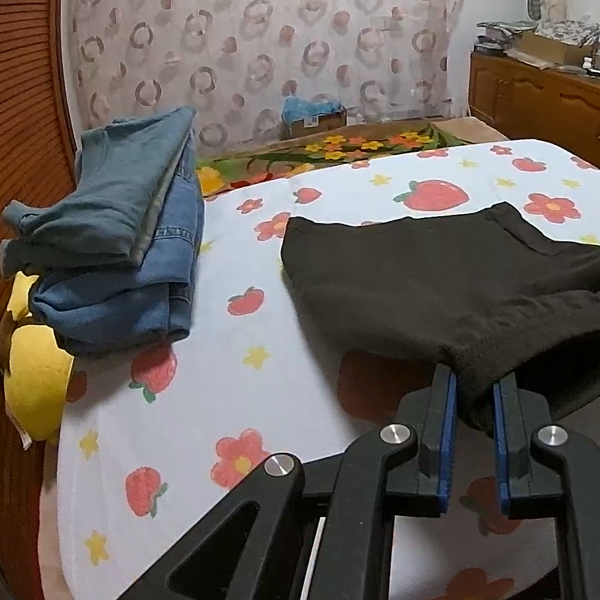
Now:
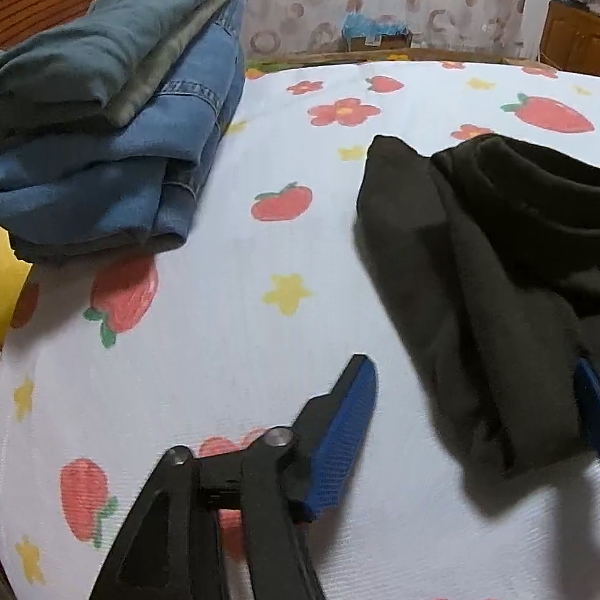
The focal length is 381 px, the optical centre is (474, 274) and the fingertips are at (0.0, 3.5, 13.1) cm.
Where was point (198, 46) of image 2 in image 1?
[170, 197]
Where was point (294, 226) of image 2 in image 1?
[256, 316]
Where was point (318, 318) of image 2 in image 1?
[277, 369]
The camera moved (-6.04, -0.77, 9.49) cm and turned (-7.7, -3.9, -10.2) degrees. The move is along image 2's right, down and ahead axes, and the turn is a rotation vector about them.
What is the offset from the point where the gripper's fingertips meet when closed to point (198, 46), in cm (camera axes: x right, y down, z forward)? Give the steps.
Match in image 1: (170, 197)
Lens distortion: too large to triangulate
Depth ≈ 14.2 cm
Right of the camera ≈ -15.7 cm
Down from the camera ≈ -12.9 cm
Offset = (right, down, depth) − fingertips = (-15.7, -12.9, 14.2) − (0.0, 3.5, 13.1) = (-15.7, -16.4, 1.1) cm
Would the fingertips close on that exact spot? no
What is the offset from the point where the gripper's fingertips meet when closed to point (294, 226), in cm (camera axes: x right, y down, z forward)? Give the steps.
Match in image 1: (256, 316)
Lens distortion: too large to triangulate
Depth ≈ 16.1 cm
Right of the camera ≈ -8.3 cm
Down from the camera ≈ -2.3 cm
Offset = (right, down, depth) − fingertips = (-8.3, -2.3, 16.1) − (0.0, 3.5, 13.1) = (-8.3, -5.8, 3.0) cm
Would the fingertips close on that exact spot? no
